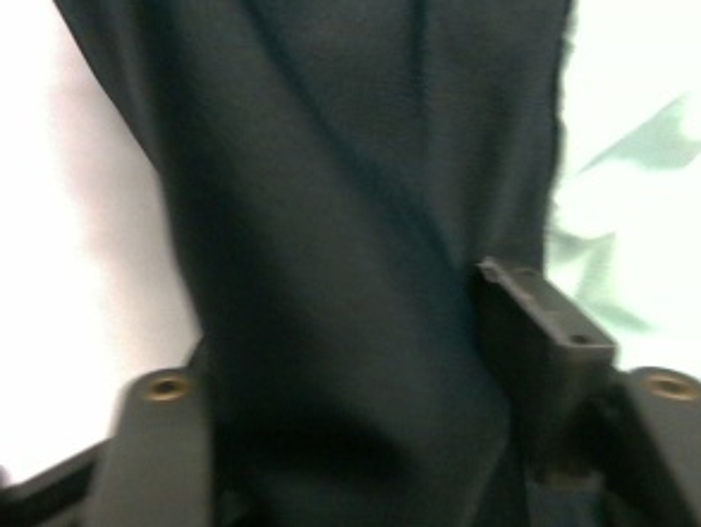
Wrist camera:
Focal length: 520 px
nearer of the surface at (61,382) and the black cloth @ (350,216): black cloth @ (350,216)
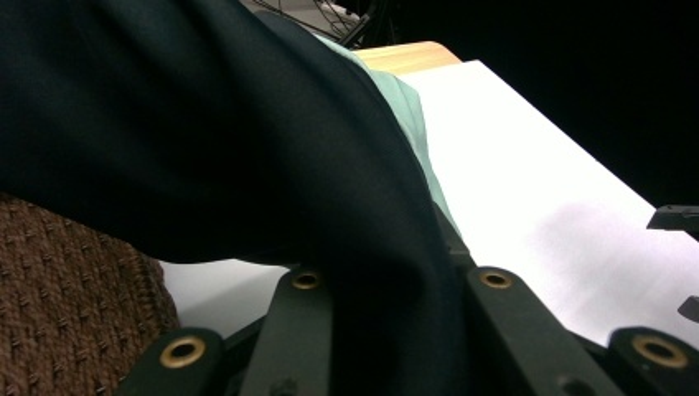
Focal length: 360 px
nearer of the surface at (501,99) and the surface at (309,131): surface at (309,131)
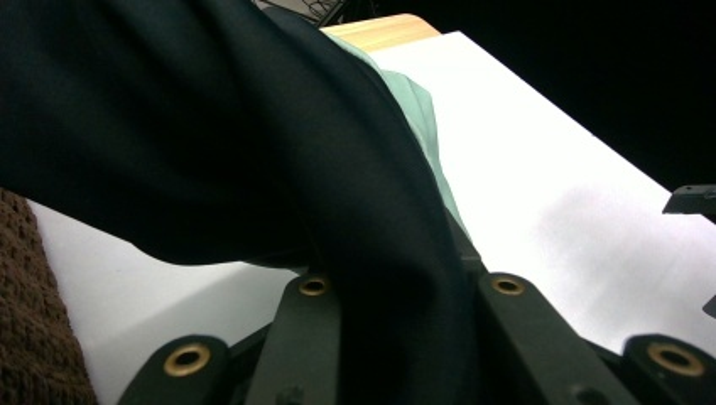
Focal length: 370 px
nearer of the black cloth @ (389,253) and the surface at (453,178): black cloth @ (389,253)
